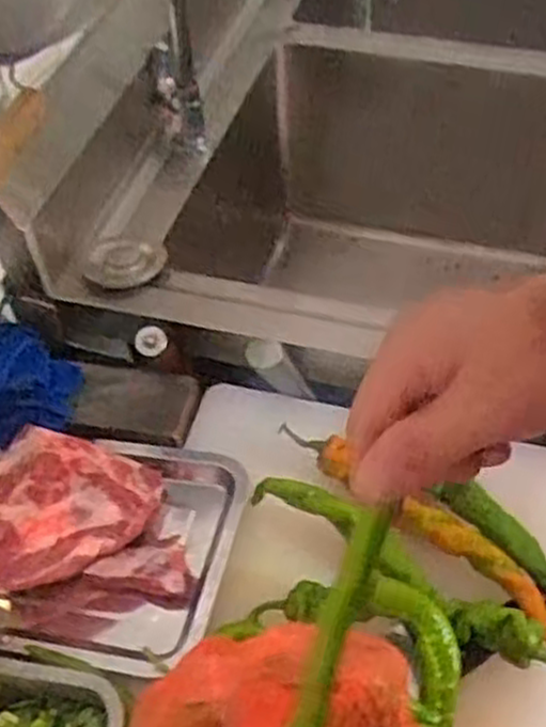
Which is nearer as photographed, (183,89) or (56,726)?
(56,726)

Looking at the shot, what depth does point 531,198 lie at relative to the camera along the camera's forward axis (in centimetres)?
137.5

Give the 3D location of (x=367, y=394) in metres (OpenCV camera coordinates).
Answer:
(0.037, 0.013, 0.336)

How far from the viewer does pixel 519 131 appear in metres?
1.242

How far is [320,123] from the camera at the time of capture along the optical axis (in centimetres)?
133.4

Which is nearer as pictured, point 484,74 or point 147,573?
point 147,573

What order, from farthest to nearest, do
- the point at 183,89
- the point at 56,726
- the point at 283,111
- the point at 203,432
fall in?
the point at 283,111 > the point at 183,89 > the point at 203,432 > the point at 56,726

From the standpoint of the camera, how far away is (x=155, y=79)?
3.346 feet

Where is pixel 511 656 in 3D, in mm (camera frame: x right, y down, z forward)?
(177, 217, 604)

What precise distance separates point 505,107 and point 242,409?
2.113ft

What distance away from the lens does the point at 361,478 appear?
338 mm

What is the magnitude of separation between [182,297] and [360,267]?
0.581 meters

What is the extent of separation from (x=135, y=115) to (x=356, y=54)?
0.339m

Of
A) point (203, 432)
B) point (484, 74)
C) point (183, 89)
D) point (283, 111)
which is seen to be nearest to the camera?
point (203, 432)

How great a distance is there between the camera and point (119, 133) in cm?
105.0

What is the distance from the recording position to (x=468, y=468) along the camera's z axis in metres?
0.338

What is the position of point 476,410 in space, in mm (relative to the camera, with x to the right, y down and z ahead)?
(77, 18, 319)

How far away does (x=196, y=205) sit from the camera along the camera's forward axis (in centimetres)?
138.4

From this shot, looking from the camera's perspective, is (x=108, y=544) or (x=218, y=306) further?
(x=218, y=306)

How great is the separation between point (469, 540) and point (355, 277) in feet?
2.621

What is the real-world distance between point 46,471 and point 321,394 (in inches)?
11.32

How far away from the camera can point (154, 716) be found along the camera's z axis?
0.527 meters

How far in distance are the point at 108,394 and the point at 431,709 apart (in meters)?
0.431
